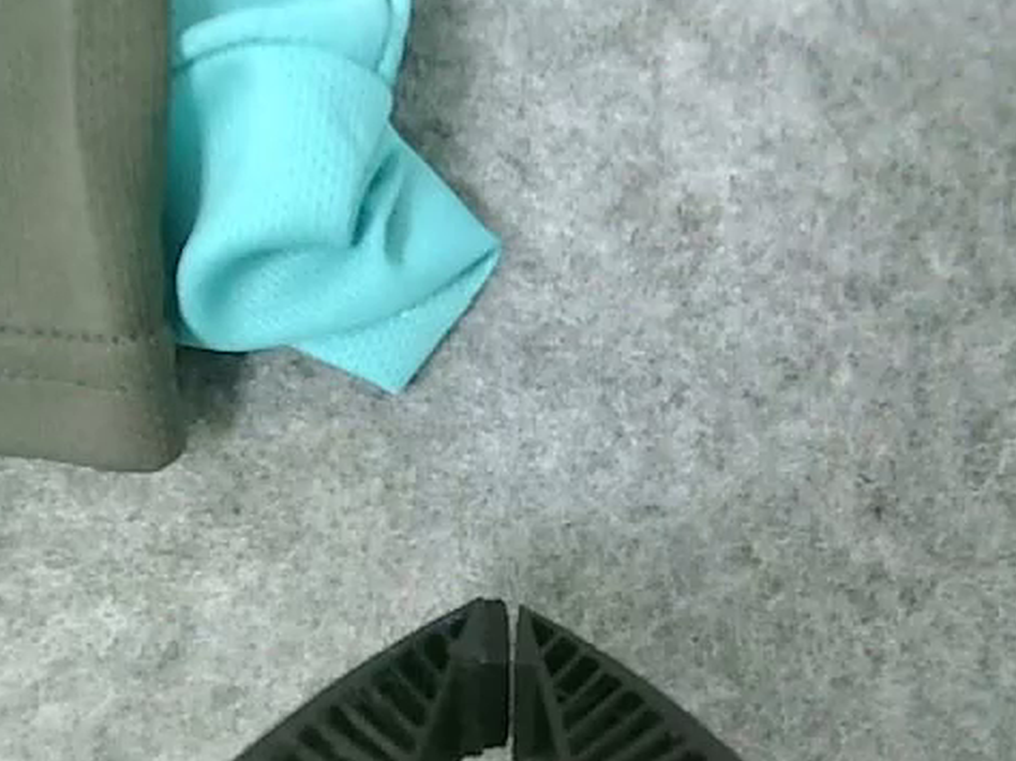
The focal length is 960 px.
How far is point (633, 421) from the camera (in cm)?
13.9
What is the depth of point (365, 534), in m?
0.137
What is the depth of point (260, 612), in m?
0.136
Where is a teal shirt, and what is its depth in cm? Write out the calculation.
Location: (307, 215)
Edges: (163, 174), (436, 174)
Span in pixels = 436 - 163 = 273 px
Actual span ≈ 3.4 cm
Depth = focal length × actual span / span in pixels = 960 × 3.4 / 273 = 12.0 cm
